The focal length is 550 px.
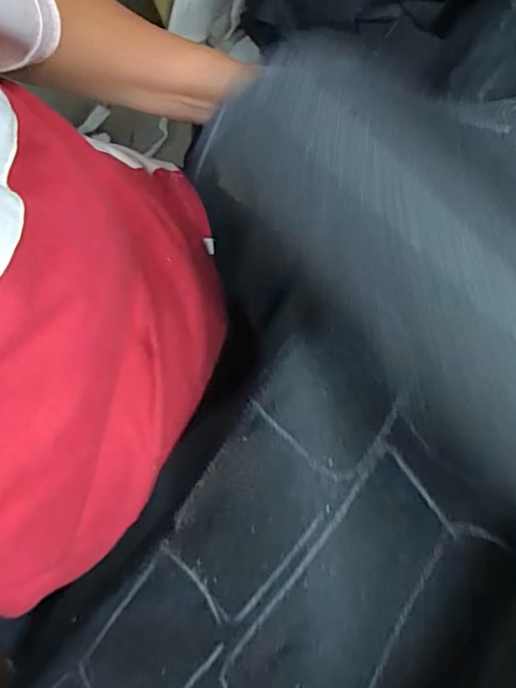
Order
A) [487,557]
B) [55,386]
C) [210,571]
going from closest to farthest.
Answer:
[55,386], [210,571], [487,557]

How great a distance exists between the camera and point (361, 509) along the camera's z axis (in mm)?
331

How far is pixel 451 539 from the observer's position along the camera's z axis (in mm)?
360

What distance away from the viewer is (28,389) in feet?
0.822

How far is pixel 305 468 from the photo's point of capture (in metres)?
0.325

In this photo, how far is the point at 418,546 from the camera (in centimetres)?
34.8

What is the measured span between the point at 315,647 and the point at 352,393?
0.442 ft

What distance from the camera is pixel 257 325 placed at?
0.360m

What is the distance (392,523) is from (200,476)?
114 millimetres

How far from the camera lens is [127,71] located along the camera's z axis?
34.5 centimetres

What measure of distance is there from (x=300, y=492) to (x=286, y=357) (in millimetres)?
73

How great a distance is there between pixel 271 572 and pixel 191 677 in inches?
3.38

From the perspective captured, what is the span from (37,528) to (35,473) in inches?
1.15

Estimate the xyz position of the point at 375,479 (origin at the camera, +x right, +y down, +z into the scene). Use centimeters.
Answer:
(6.5, 7.2, 33.2)

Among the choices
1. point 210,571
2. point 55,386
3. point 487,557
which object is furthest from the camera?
point 487,557

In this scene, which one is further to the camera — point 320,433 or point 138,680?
point 138,680

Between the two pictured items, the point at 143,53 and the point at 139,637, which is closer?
the point at 143,53

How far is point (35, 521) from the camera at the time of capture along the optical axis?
0.276 m

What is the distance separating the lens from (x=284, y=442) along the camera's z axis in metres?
0.325

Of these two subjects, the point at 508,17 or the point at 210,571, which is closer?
the point at 210,571

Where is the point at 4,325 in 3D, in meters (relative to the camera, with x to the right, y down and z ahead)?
(-0.104, -0.009, 0.227)

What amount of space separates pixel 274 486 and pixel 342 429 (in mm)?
50

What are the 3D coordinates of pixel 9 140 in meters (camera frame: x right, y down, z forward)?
(-0.102, -0.084, 0.213)
